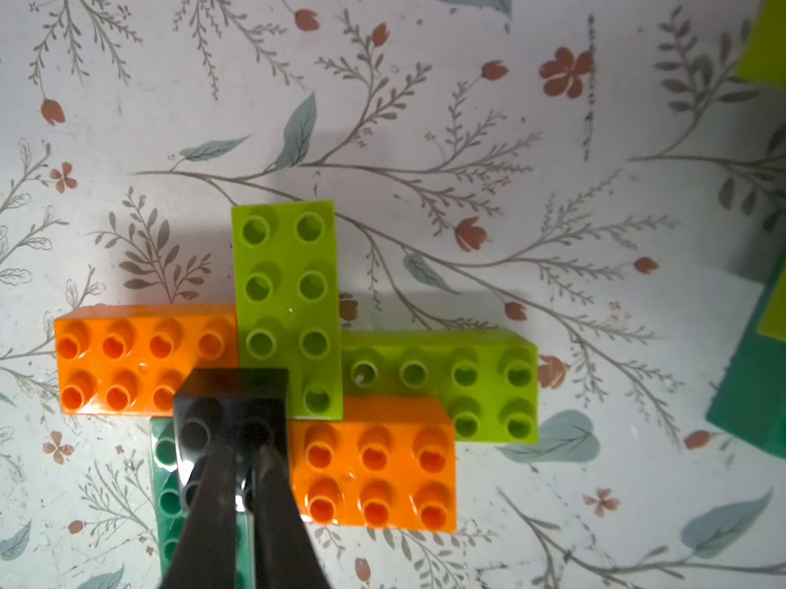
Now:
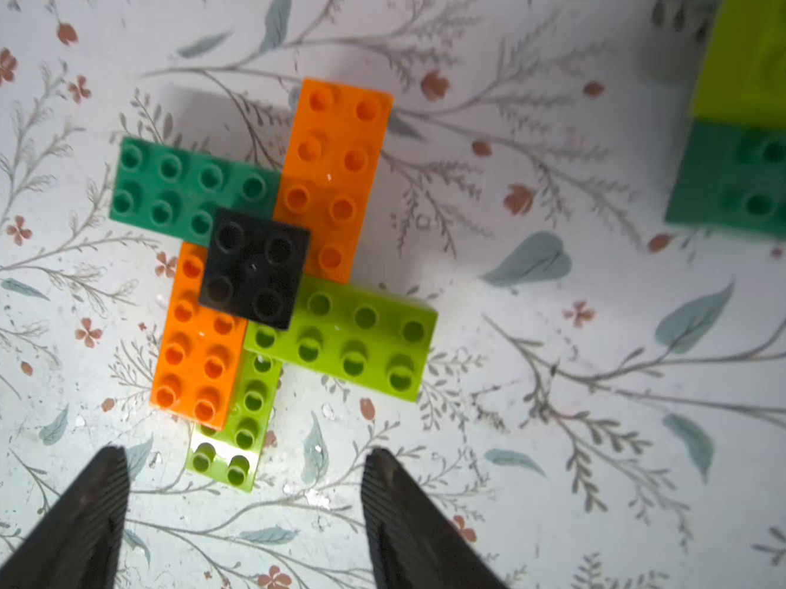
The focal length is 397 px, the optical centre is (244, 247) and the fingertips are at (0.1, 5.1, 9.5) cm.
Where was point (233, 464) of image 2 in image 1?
out of view
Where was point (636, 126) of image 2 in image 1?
[688, 313]
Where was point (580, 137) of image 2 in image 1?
[624, 315]
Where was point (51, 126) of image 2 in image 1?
[28, 214]
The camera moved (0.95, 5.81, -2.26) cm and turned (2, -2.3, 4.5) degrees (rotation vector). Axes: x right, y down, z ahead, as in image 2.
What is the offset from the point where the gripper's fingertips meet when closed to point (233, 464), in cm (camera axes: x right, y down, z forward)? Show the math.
In image 1: out of view, so can't triangulate
Depth ~ 17.4 cm
Right of the camera ~ -0.5 cm
Down from the camera ~ 8.9 cm
Offset = (right, down, depth) - fingertips = (-0.5, 8.9, 17.4) - (0.1, 5.1, 9.5) = (-0.6, 3.8, 7.9) cm
Would closing now pinch that exact spot? no
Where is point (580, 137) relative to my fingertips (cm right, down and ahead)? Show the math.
In image 1: (624, 315)
Lens distortion: small
Without the rotation = (624, 315) rotated by (-2, 2.3, -4.5) degrees = (663, 300)
Disparity in y = 300 - 137 = 163 px
Pixels from centre = 300 - 247 = 53 px
Depth = (focal length * move down - pixels from centre * move ahead) / disparity = (397 * 5.81 - 53 * (-2.26)) / 163 = (2306.57 - (-119.78)) / 163 = 2426.35 / 163 = 14.9 cm
Right of the camera ~ 12.6 cm
Down from the camera ~ -3.8 cm
Offset = (right, down, depth) - fingertips = (12.6, -3.8, 14.9) - (0.1, 5.1, 9.5) = (12.5, -8.9, 5.4) cm
Would closing now pinch that exact spot? no
